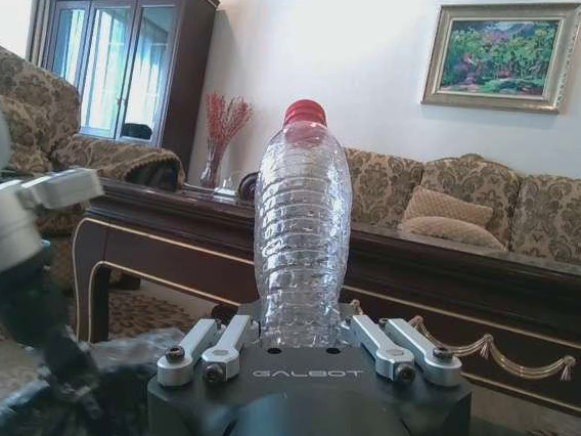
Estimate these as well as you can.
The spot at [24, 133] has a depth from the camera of 1.67 meters.
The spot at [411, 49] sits 2.81 meters from the camera.
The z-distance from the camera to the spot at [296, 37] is 3.13 meters.
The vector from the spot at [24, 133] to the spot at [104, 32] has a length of 2.15 meters.
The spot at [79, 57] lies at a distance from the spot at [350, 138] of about 2.49 meters.
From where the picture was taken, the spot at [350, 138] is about 2.94 meters away.
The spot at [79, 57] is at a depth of 3.44 meters.
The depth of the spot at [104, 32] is 3.37 meters.
